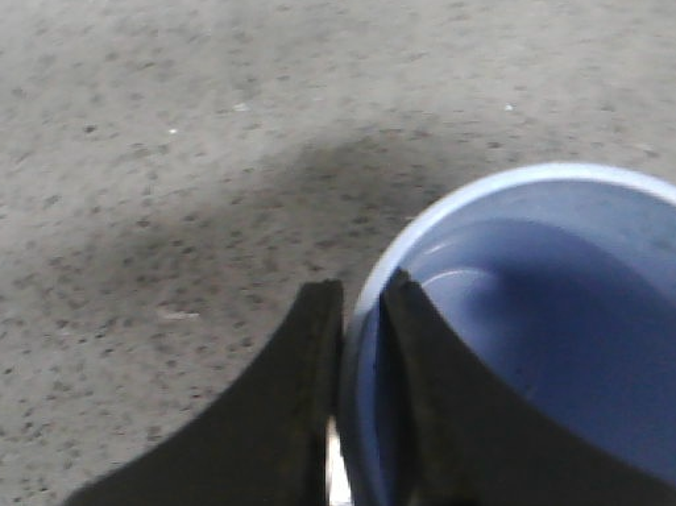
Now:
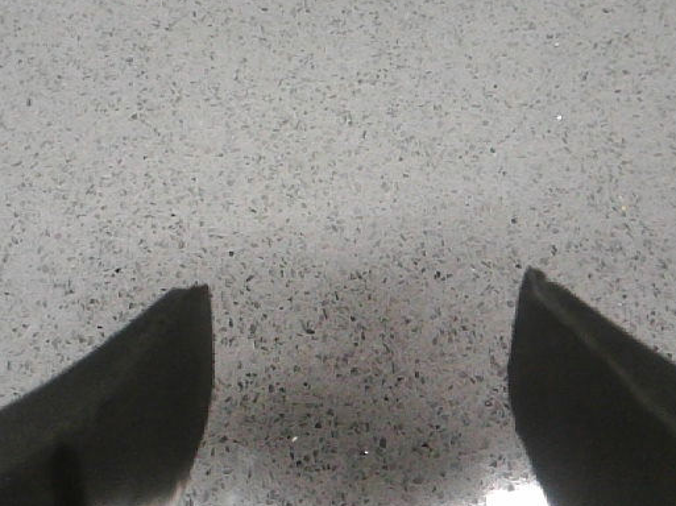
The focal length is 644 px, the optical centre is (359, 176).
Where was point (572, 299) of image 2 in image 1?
on the gripper
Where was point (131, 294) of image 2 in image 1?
out of view
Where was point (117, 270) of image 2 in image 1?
out of view
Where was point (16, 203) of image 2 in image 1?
out of view
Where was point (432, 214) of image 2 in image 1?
out of view
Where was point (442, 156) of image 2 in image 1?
out of view
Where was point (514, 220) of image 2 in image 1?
out of view
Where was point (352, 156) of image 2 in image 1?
out of view
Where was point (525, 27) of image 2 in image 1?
out of view
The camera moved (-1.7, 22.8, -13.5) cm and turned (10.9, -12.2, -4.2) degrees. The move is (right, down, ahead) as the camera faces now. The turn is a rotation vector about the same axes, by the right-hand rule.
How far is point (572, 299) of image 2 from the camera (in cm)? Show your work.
Same point in image 1: it moves with the camera, so can't triangulate
Depth by eye ≈ 10.2 cm
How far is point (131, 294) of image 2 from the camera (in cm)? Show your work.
Same point in image 1: out of view, so can't triangulate
Depth by eye ≈ 26.4 cm
